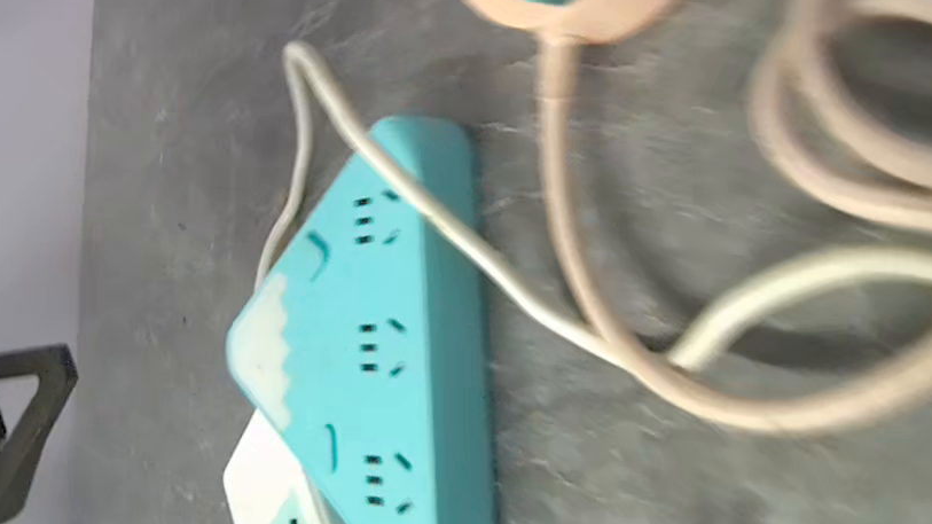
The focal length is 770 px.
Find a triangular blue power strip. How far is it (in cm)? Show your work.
Position in the image: (359, 330)
Endpoints: (290, 243), (495, 505)
Apparent size = √((495 − 290)² + (505 − 243)²) = 333 px
Physical size ≈ 11.9 cm
Depth = focal length × physical size / apparent size = 770 × 11.9 / 333 = 27.5 cm
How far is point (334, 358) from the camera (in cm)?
28.2
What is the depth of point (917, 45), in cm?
17.3
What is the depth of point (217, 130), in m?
0.462
